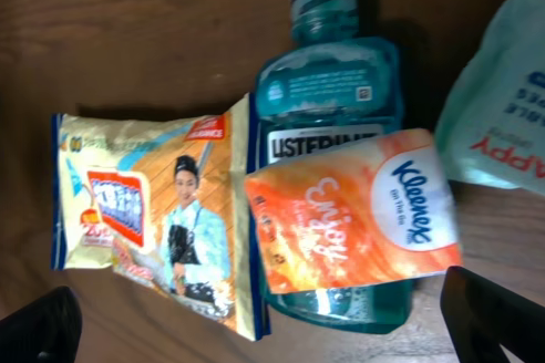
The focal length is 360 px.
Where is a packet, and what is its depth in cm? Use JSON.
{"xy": [352, 204], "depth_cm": 12.8}
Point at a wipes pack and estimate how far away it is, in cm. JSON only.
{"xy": [522, 128], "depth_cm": 12.1}
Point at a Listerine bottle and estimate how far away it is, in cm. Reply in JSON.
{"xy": [327, 91], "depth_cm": 15.5}
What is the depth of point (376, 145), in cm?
12.7
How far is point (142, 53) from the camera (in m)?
0.277
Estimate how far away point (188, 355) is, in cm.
26.8
